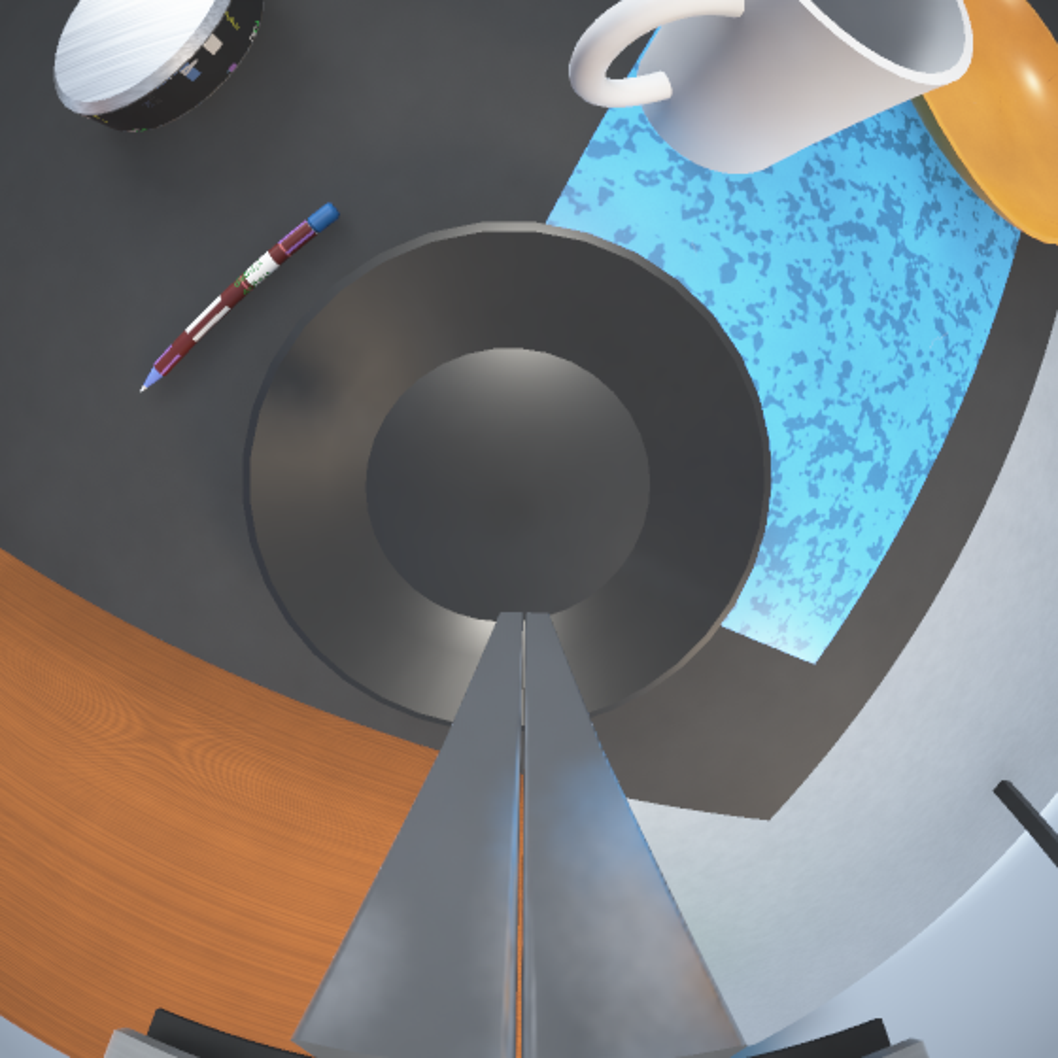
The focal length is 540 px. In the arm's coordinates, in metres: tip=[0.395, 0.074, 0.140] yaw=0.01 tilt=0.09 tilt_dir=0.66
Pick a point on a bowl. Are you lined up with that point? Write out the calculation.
Bowl: pixel (983, 136)
Going straight down, the gripper lands at: (515, 558)
Offset right in the picture ~ 0.224 m
Offset up in the picture ~ 0.215 m
Picture right, in the arm's axes = (cos(yaw), sin(yaw)) = (cos(0.01), sin(0.01)) = (1.000, 0.010)
Picture up, in the arm's axes = (-sin(yaw), cos(yaw)) = (-0.010, 1.000)
Move = offset right * picture right + offset up * picture up = 0.224 * (1.000, 0.010) + 0.215 * (-0.010, 1.000) = (0.222, 0.217) m
New position = tip + move = (0.395, 0.074) + (0.222, 0.217) = (0.617, 0.291) m
Length of the move = sqrt(0.222**2 + 0.217**2) = 0.310 m
Lined up (within 0.02 m)? 0.310 >= 0.02, so no
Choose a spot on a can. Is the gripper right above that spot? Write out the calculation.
Can: pixel (157, 70)
Going straight down, the gripper lands at: (515, 558)
Offset right in the picture ~ -0.125 m
Offset up in the picture ~ 0.186 m
Picture right, in the arm's axes = (cos(yaw), sin(yaw)) = (cos(0.01), sin(0.01)) = (1.000, 0.010)
Picture up, in the arm's axes = (-sin(yaw), cos(yaw)) = (-0.010, 1.000)
Move = offset right * picture right + offset up * picture up = -0.125 * (1.000, 0.010) + 0.186 * (-0.010, 1.000) = (-0.127, 0.185) m
New position = tip + move = (0.395, 0.074) + (-0.127, 0.185) = (0.268, 0.259) m
Length of the move = sqrt((-0.127)**2 + 0.185**2) = 0.224 m
Lined up (within 0.02 m)? 0.224 >= 0.02, so no
